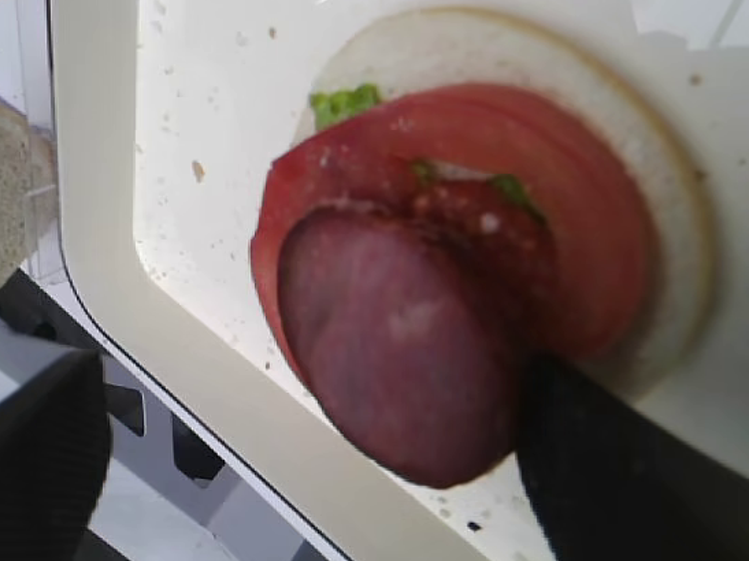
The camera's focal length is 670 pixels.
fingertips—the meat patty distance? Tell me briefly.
Estimated at 0.7 inches.
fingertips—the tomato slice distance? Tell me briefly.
Estimated at 2.4 inches.
